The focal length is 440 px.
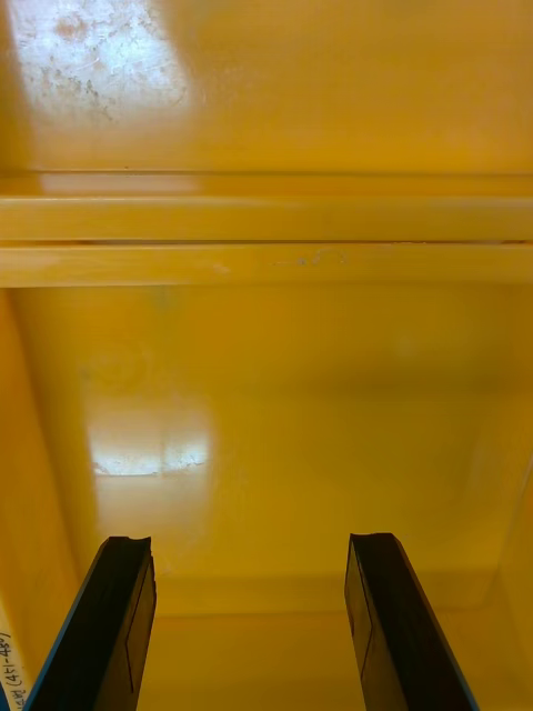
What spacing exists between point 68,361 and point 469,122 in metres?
0.231

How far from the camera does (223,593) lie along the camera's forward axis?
0.312 m

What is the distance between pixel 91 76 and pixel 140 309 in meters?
0.106

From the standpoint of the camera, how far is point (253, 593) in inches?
12.31

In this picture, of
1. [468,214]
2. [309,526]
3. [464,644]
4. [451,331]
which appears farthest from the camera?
[464,644]

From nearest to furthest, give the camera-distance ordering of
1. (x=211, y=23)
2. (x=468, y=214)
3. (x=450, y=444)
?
(x=468, y=214)
(x=211, y=23)
(x=450, y=444)

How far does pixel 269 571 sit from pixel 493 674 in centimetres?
16.7

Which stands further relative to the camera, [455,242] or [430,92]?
[430,92]

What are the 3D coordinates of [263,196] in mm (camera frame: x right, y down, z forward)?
(3, -50, 147)

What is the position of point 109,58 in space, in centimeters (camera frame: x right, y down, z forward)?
(-6.2, -12.1, 18.2)

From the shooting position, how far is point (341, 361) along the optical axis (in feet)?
0.792

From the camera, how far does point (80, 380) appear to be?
0.796 ft

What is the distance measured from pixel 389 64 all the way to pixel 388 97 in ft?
0.040

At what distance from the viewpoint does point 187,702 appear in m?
0.282

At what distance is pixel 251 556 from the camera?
298 mm

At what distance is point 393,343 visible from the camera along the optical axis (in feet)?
0.782

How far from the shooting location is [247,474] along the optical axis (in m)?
0.271

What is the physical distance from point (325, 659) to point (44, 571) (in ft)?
0.658

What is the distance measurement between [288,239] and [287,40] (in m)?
0.097

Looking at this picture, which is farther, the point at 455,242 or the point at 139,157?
the point at 139,157

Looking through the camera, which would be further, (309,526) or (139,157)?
(309,526)

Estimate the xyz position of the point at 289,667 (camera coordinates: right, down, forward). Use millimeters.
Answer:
(23, 224, 300)

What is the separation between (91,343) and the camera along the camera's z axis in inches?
9.21
